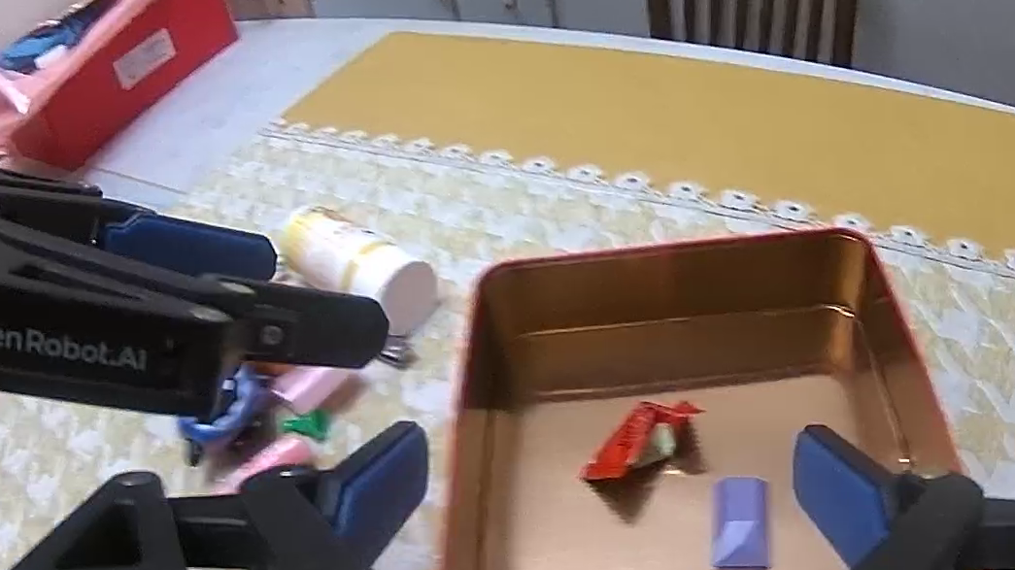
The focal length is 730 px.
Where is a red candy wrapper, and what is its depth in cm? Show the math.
Pixel: (641, 441)
Endpoints: (610, 484), (678, 402)
Size in the image = sqrt((678 - 610)^2 + (484 - 402)^2) = 107 px
True size: about 4.5 cm
Distance from the camera = focal length * true size / size in the image = 730 * 4.5 / 107 = 30.7 cm
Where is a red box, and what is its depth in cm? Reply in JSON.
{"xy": [115, 70], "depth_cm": 62.3}
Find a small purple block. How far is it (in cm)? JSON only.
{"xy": [741, 525], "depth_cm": 26.0}
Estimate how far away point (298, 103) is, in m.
0.608
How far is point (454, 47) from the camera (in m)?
0.644
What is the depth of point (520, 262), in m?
0.325
